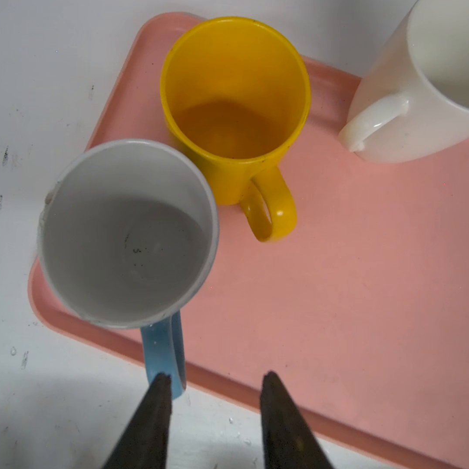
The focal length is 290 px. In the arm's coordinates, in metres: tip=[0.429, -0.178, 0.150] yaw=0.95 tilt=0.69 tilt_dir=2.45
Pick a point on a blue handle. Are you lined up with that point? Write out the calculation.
Blue handle: pixel (162, 341)
Spot straight below the gripper: (200, 330)
Gap right in the image ≈ -0.020 m
Gap up in the image ≈ 0.006 m (measured parallel to the ground, though from here the point appears below the landing spot)
Image right, in the arm's axes = (cos(yaw), sin(yaw)) = (cos(0.95), sin(0.95)) = (0.582, 0.813)
Image up, in the arm's axes = (-sin(yaw), cos(yaw)) = (-0.813, 0.582)
Move = gap right × image right + gap up × image up = -0.020 × (0.582, 0.813) + 0.006 × (-0.813, 0.582) = (-0.017, -0.013) m
Goal = tip + move = (0.429, -0.178) + (-0.017, -0.013) = (0.412, -0.191) m
Length of the move = √((-0.017)² + (-0.013)²) = 0.021 m
Lined up (within 0.02 m)? 0.021 ≥ 0.02, so no
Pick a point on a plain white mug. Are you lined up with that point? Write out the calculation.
Plain white mug: pixel (423, 82)
Spot straight below the gripper: (200, 330)
Gap right in the image ≈ 0.117 m
Gap up in the image ≈ 0.130 m
Image right, in the arm's axes = (cos(yaw), sin(yaw)) = (cos(0.95), sin(0.95)) = (0.582, 0.813)
Image up, in the arm's axes = (-sin(yaw), cos(yaw)) = (-0.813, 0.582)
Move = gap right × image right + gap up × image up = 0.117 × (0.582, 0.813) + 0.130 × (-0.813, 0.582) = (-0.038, 0.171) m
Goal = tip + move = (0.429, -0.178) + (-0.038, 0.171) = (0.391, -0.007) m
Length of the move = √((-0.038)² + 0.171²) = 0.175 m
Lined up (within 0.02 m)? 0.175 ≥ 0.02, so no
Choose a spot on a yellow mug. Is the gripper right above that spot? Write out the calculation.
Yellow mug: pixel (235, 77)
Spot straight below the gripper: (200, 330)
Gap right in the image ≈ 0.021 m
Gap up in the image ≈ 0.159 m
Image right, in the arm's axes = (cos(yaw), sin(yaw)) = (cos(0.95), sin(0.95)) = (0.582, 0.813)
Image up, in the arm's axes = (-sin(yaw), cos(yaw)) = (-0.813, 0.582)
Move = gap right × image right + gap up × image up = 0.021 × (0.582, 0.813) + 0.159 × (-0.813, 0.582) = (-0.117, 0.110) m
Goal = tip + move = (0.429, -0.178) + (-0.117, 0.110) = (0.312, -0.068) m
Length of the move = √((-0.117)² + 0.110²) = 0.161 m
Lined up (within 0.02 m)? 0.161 ≥ 0.02, so no
